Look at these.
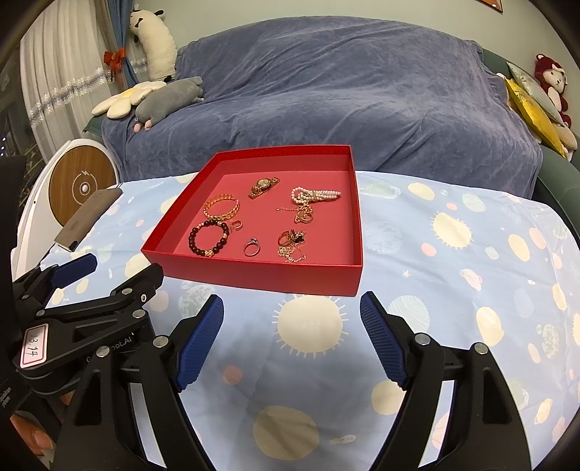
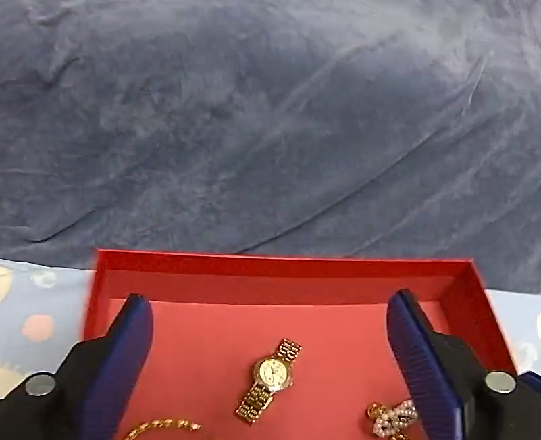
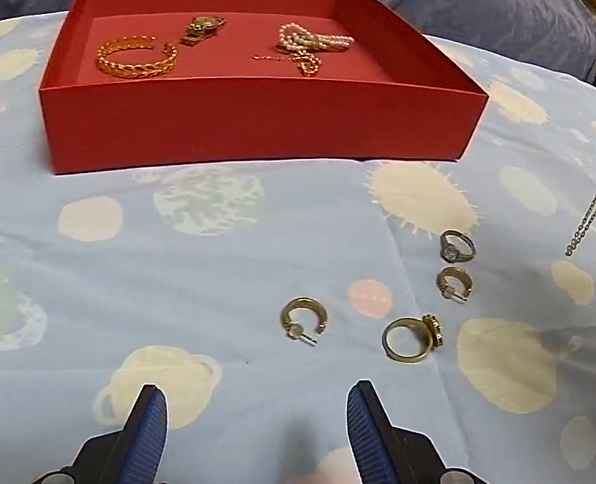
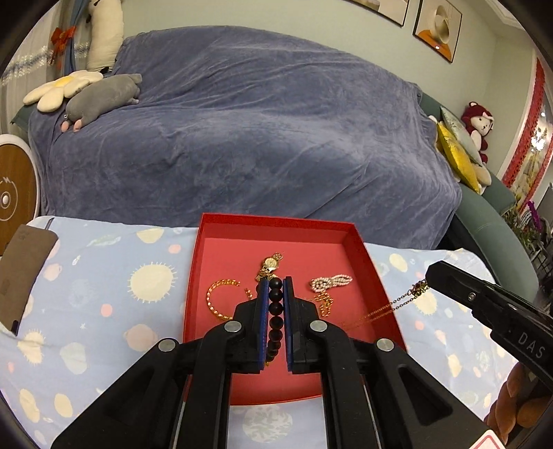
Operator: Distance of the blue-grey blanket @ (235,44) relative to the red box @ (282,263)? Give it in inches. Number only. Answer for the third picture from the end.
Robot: 17.5
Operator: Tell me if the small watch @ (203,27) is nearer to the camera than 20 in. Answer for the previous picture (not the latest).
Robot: Yes.
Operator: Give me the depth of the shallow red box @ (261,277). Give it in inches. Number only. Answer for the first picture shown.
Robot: 8.1
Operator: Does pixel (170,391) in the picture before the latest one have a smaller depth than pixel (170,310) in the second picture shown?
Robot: Yes.
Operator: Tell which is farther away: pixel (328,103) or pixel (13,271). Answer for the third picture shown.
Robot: pixel (328,103)
